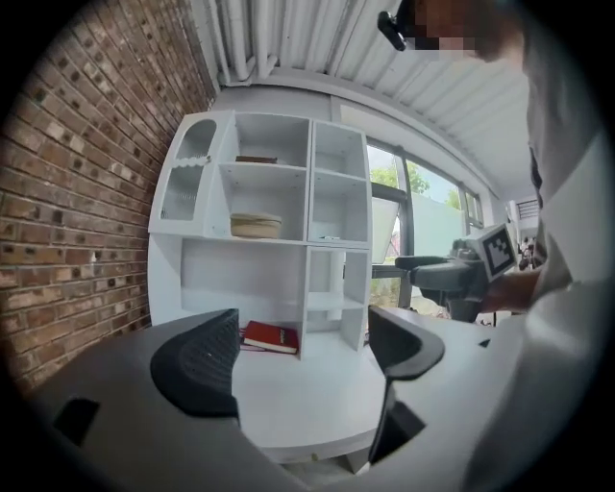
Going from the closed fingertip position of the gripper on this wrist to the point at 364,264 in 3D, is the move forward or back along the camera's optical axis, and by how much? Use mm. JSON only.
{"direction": "forward", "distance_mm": 510}

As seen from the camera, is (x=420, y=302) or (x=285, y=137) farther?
(x=420, y=302)

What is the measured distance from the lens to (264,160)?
0.604 meters

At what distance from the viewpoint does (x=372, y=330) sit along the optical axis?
3.19 inches

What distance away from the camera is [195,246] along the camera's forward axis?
30.05 inches

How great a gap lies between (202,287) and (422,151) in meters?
2.763

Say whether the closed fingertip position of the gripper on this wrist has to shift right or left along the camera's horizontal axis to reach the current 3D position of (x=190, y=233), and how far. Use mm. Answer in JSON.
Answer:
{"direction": "left", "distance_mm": 456}

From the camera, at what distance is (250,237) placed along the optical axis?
0.529 m

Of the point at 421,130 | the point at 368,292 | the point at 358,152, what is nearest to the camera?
the point at 368,292

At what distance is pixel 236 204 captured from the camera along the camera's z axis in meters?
0.753

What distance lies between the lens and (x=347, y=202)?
0.832 m

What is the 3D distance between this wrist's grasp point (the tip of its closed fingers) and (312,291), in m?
0.803

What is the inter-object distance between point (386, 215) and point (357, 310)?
1211mm

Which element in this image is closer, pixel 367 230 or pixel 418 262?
pixel 418 262

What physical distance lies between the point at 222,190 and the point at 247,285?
1.801 ft

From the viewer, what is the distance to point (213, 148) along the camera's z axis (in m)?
0.496

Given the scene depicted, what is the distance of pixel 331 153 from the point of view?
85.1cm

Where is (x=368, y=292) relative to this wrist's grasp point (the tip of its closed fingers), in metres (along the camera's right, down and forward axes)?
(0.262, 0.162, 0.483)

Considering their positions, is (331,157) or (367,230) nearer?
(367,230)

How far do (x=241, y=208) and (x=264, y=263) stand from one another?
0.350 meters

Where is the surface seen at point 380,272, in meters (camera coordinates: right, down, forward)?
(0.721, 0.283, 1.332)

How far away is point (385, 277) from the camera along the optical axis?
4.411 feet

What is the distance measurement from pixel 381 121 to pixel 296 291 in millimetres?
1835

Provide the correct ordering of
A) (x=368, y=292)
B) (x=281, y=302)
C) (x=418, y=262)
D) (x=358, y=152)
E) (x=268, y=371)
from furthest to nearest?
(x=281, y=302), (x=358, y=152), (x=368, y=292), (x=268, y=371), (x=418, y=262)

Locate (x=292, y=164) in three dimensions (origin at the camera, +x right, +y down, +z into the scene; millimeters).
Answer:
(-90, -491, 831)

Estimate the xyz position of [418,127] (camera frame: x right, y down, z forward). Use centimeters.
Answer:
(131.3, -137.9, 117.4)

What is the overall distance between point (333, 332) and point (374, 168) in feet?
5.342
